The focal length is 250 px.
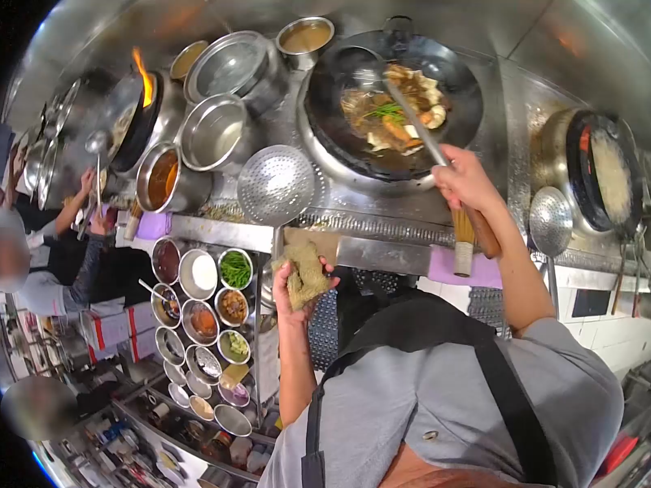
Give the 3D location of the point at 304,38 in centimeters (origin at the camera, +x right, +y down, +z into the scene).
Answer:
(-11.3, -78.7, 72.0)

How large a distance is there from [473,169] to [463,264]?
0.33 metres

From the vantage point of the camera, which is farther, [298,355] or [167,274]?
[167,274]

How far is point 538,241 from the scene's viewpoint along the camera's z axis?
633 millimetres

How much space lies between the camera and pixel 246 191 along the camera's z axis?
72.8 cm

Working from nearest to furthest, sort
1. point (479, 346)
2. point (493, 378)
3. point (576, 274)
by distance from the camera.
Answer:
point (493, 378) < point (479, 346) < point (576, 274)

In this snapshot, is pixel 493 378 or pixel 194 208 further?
pixel 194 208

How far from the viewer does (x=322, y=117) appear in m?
0.55

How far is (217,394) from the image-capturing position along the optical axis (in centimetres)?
74.3

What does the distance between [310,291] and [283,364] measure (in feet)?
0.56

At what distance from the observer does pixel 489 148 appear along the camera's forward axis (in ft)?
2.14

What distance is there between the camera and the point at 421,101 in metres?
0.54

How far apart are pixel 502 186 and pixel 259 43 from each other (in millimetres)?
914

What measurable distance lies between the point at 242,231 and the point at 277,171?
0.21 metres

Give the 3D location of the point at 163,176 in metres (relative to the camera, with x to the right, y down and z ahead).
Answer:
(-0.558, -0.224, 0.694)

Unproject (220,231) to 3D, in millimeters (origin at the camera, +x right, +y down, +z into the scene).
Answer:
(-331, -39, 733)

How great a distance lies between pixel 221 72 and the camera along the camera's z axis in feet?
2.06

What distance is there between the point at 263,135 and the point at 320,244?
0.42 meters

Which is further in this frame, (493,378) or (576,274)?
(576,274)

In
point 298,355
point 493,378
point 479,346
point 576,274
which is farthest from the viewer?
point 576,274

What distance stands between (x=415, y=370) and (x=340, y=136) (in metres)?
0.51

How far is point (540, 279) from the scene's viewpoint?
11.59 inches

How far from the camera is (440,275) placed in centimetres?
61.4
